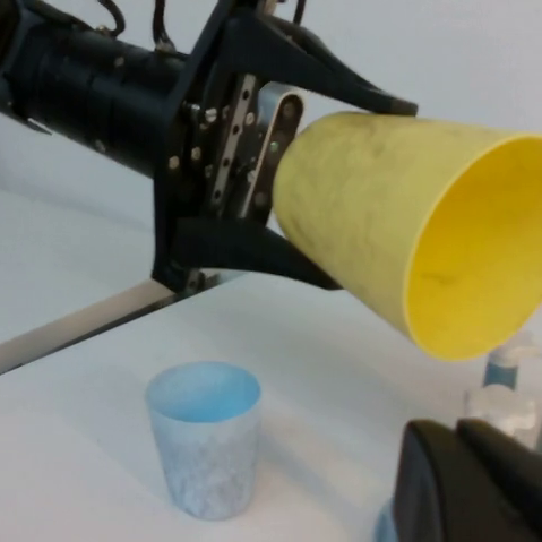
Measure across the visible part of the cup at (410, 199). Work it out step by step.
True size ~ 6.8 cm
Endpoints: (400, 330), (417, 119)
Size in pixels = sqrt((417 - 400)**2 + (330 - 119)**2) = 212 px
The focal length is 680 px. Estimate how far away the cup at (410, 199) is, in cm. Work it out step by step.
Depth = focal length * true size / size in pixels = 680 * 6.8 / 212 = 21.8 cm
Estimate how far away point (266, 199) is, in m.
0.30
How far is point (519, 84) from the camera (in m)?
0.56
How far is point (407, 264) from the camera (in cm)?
19.3
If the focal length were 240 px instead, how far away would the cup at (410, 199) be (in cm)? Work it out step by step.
Depth = focal length * true size / size in pixels = 240 * 6.8 / 212 = 7.7 cm
